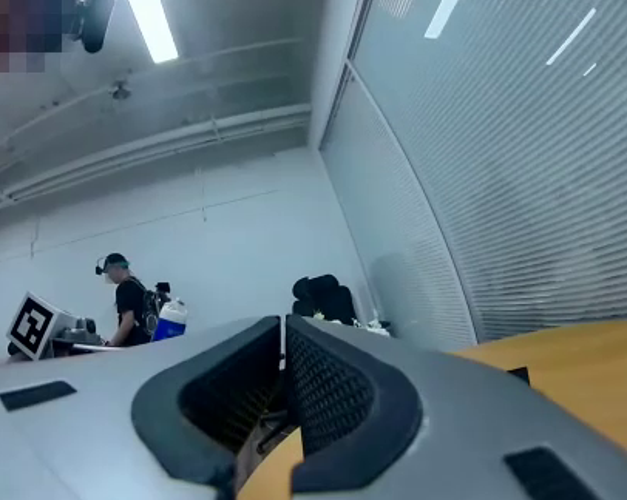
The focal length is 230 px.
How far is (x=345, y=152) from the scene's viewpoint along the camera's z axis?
1.756 m

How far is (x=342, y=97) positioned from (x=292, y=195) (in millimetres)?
1154

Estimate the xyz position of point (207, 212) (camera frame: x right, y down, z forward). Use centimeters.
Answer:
(-110.5, -37.2, 225.8)

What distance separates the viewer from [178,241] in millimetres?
2159

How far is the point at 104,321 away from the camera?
1.875 meters

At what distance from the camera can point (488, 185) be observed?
0.760 m

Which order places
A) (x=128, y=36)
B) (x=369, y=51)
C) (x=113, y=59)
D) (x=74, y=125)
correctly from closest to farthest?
1. (x=369, y=51)
2. (x=128, y=36)
3. (x=113, y=59)
4. (x=74, y=125)

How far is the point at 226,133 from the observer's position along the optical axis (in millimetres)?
1980

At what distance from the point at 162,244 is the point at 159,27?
1967 mm

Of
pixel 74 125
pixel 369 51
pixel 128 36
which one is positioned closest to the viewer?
pixel 369 51

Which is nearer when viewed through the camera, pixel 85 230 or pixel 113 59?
pixel 113 59

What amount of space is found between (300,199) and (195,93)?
1.692 metres

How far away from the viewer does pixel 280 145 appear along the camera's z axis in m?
2.516

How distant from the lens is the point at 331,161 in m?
2.078

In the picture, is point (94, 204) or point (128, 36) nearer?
point (128, 36)

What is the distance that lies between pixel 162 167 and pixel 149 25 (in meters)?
1.705

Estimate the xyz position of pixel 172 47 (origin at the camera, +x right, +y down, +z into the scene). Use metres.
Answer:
(-0.949, -1.358, 1.025)

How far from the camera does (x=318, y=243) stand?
2349mm

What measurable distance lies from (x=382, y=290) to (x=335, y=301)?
451mm

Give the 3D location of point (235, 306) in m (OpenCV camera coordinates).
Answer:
(-0.720, 0.550, 2.146)

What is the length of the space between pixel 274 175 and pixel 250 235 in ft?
2.370

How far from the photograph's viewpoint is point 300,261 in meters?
2.296

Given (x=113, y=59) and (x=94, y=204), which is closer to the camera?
(x=113, y=59)
